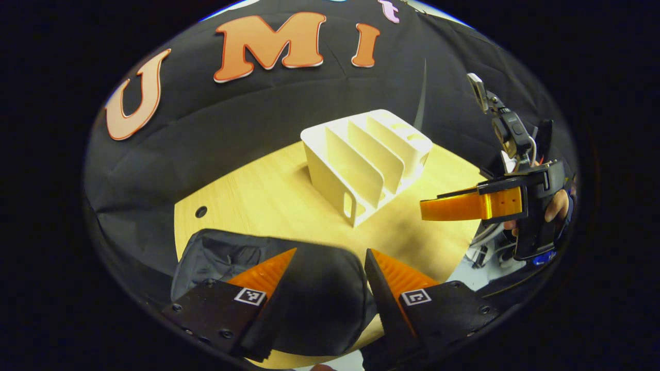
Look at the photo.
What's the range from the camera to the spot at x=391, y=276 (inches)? ~3.5 in.
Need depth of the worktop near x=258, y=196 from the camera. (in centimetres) ~51.1 cm.
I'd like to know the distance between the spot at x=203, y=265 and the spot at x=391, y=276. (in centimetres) ~41.4 cm.
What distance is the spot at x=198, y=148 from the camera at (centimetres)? ~44.3 cm.
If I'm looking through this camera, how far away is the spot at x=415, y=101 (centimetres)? ~97.0 cm.
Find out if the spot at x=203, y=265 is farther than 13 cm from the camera Yes.
